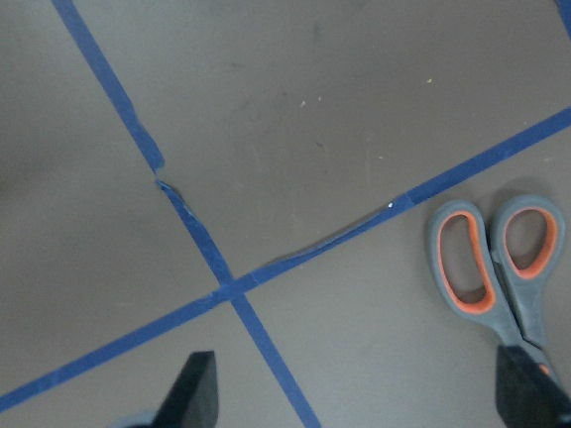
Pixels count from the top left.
The approach depth from the fingertips to the scissors at (510, 306) is about 11.6 cm.
Lining my fingers up with the scissors at (510, 306) takes a sideways move of 10.2 cm right.
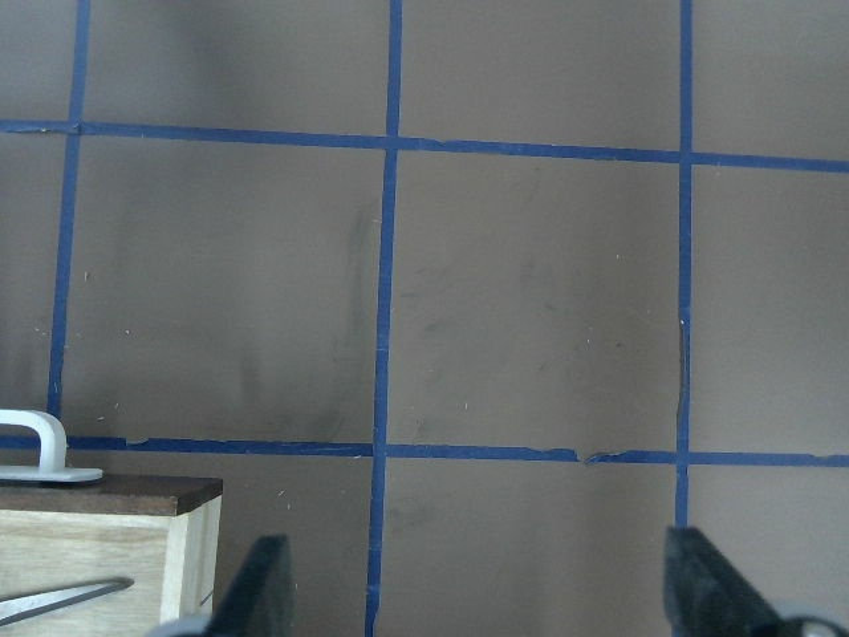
The approach depth from the fingertips to the scissors at (31, 604) is about 16.0 cm.
Lining my fingers up with the scissors at (31, 604) takes a sideways move of 23.0 cm left.
